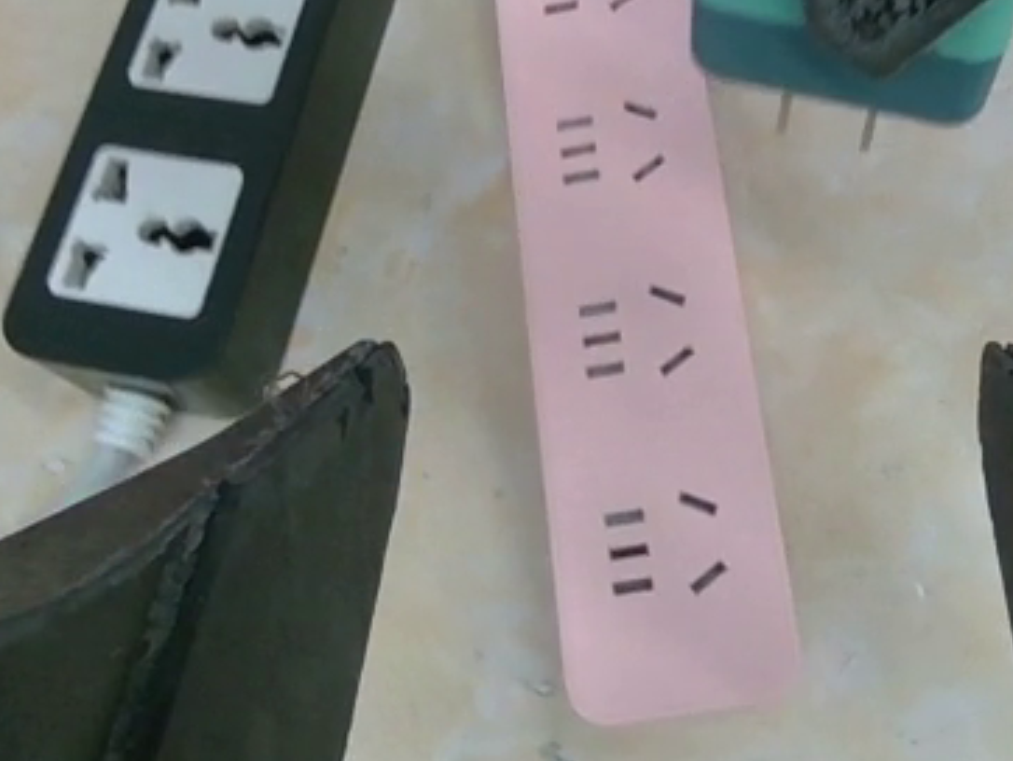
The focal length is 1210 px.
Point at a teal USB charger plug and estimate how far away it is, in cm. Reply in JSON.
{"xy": [754, 48], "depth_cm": 15.8}
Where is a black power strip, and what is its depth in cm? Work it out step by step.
Location: (169, 258)
Endpoints: (114, 37), (355, 118)
Apparent span = √((355 − 114)² + (118 − 37)²) = 254 px
Physical span ≈ 5.6 cm
Distance = focal length × physical span / apparent span = 1210 × 5.6 / 254 = 26.7 cm
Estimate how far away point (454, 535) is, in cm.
25.8
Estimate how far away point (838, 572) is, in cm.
25.2
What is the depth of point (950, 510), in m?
0.26
